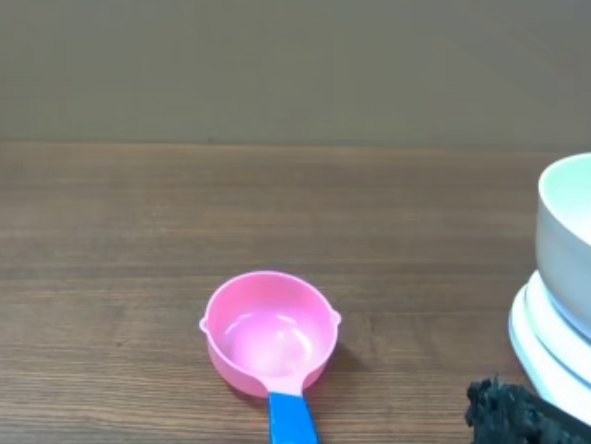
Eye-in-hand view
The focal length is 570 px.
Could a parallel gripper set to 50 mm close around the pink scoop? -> no
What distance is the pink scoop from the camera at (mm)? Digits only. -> 353
